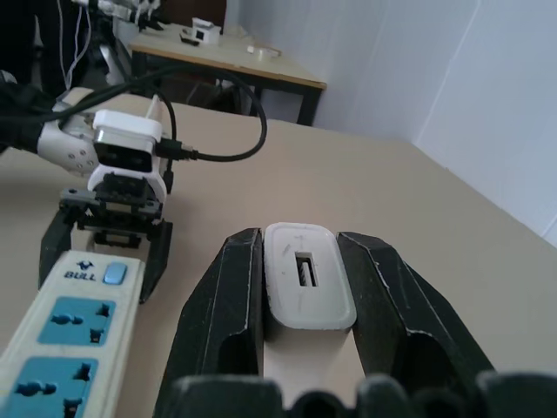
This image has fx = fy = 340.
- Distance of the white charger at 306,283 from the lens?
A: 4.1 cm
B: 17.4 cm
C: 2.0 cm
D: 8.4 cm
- D
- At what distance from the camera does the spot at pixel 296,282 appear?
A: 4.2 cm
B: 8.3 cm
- B
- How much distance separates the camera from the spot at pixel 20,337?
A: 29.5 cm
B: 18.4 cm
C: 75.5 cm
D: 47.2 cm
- B
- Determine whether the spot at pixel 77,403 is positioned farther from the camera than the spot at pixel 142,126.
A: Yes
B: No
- B
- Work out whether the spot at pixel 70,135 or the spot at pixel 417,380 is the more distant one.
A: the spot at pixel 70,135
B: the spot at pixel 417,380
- A
